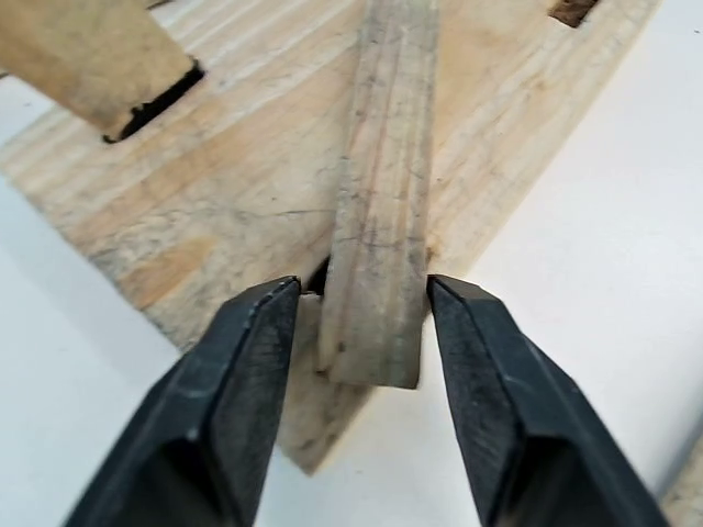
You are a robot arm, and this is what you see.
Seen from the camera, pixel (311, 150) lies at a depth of 0.119 m.
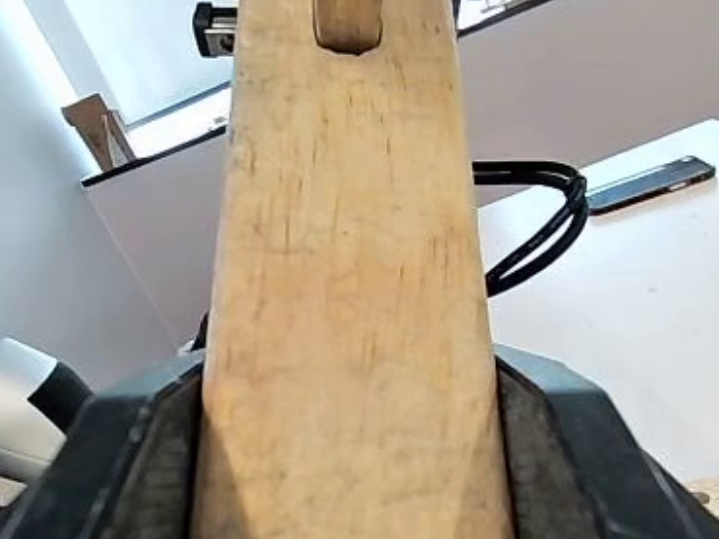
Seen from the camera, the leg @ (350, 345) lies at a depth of 0.086 m.
